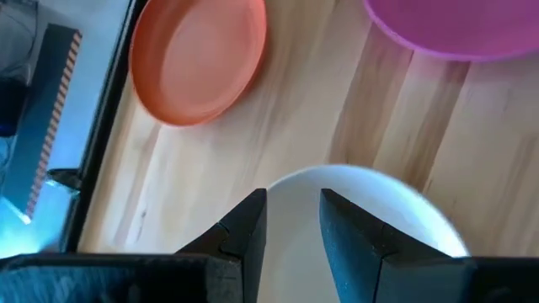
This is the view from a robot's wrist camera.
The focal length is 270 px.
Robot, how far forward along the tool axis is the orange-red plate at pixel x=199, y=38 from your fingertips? roughly 10.7 in
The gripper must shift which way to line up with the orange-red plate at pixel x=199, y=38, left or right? left
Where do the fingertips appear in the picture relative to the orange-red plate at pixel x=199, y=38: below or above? below
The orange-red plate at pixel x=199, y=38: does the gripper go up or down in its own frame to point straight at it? up
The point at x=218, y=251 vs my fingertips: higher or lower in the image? lower
